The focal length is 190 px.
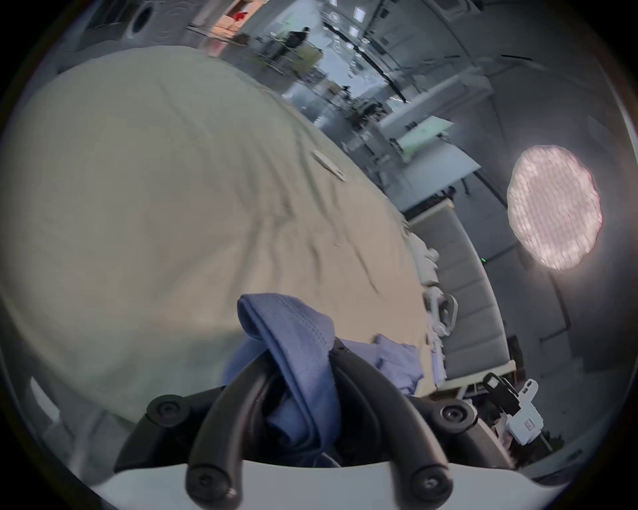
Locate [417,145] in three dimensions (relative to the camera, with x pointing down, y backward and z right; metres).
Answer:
(-2.300, -3.154, 2.054)

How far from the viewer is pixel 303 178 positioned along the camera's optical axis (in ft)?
1.483

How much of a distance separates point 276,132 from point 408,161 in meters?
3.825

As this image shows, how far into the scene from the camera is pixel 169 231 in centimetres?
17.6

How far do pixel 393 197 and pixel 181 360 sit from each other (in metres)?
3.729

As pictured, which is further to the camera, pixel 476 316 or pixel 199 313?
pixel 476 316

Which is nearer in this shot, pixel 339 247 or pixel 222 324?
pixel 222 324

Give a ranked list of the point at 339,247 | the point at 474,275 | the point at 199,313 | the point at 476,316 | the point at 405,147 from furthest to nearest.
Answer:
the point at 405,147 > the point at 474,275 > the point at 476,316 > the point at 339,247 > the point at 199,313

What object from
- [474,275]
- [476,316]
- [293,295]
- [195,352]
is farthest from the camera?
[474,275]

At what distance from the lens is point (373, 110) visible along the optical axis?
4981 mm

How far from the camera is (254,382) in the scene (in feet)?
0.208

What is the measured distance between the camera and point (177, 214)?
0.190 m

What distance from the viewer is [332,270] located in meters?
0.365

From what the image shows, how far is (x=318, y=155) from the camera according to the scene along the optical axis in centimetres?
59.8

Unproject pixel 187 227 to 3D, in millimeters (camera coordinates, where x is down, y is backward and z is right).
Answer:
(-35, -195, -162)

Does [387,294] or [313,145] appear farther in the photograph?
[313,145]

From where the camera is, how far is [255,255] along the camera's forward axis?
254 millimetres

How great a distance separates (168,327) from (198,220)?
0.451ft

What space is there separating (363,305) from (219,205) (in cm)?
33.6

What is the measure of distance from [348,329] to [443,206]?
1304 millimetres

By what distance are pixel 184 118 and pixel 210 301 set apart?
36.7 cm

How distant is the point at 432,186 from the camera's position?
2.598 meters

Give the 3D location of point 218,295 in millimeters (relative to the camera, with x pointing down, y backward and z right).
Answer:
(44, -192, -114)
